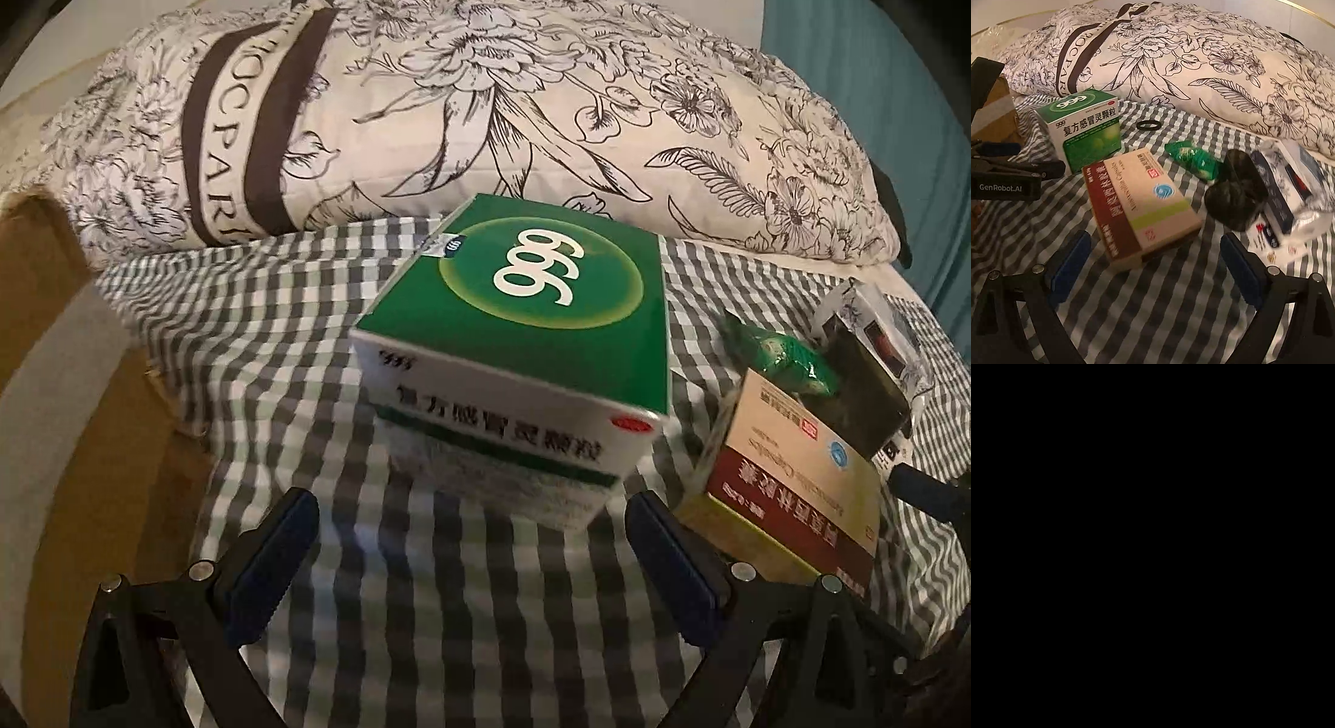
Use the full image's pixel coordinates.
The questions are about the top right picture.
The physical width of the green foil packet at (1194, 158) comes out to 29 mm.
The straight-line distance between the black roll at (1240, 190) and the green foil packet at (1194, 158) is 66 mm.
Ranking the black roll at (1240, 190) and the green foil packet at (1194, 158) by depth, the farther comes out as the green foil packet.
